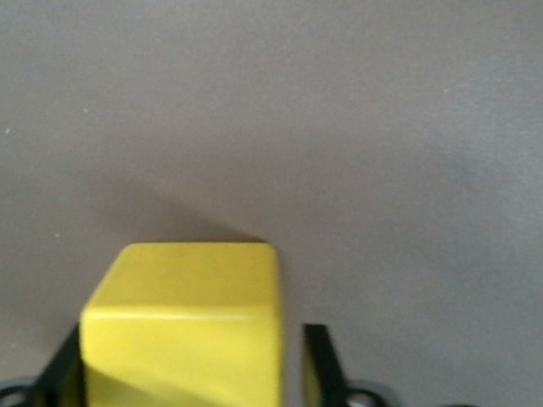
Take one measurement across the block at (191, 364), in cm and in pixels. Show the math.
Real size ≈ 4.8 cm
Edges: (85, 364), (281, 364)
Size in the image = 281 - 85 = 196 px
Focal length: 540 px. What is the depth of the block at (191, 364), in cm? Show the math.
Depth = focal length × real size / size in the image = 540 × 4.8 / 196 = 13.2 cm
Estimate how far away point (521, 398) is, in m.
0.181
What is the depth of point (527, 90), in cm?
16.3
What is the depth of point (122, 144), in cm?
16.7
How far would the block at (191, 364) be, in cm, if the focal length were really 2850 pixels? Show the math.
Depth = focal length × real size / size in the image = 2850 × 4.8 / 196 = 69.8 cm
